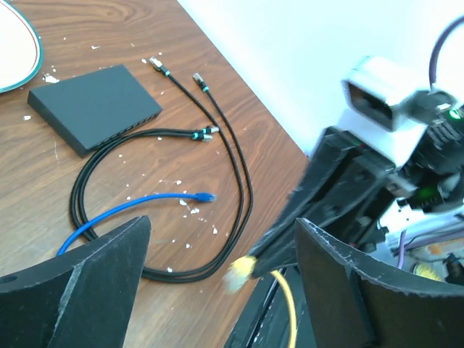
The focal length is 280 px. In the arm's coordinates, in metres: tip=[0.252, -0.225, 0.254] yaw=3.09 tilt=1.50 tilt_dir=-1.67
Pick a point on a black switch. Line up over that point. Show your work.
Black switch: at (94, 101)
Where the gripper would land: (96, 306)
Error right in the picture ~ -0.082 m
Error up in the picture ~ 0.254 m
Picture right, in the arm's axes = (cos(yaw), sin(yaw)) = (cos(3.09), sin(3.09)) = (-0.999, 0.052)
Picture up, in the arm's axes = (-sin(yaw), cos(yaw)) = (-0.052, -0.999)
Move = error right * picture right + error up * picture up = -0.082 * (-0.999, 0.052) + 0.254 * (-0.052, -0.999) = (0.069, -0.258) m
Target = tip + move = (0.252, -0.225) + (0.069, -0.258) = (0.321, -0.483) m
Distance to move = sqrt(0.069**2 + (-0.258)**2) = 0.267 m
Lined up to begin with (within 0.02 m)? 0.267 >= 0.02, so no
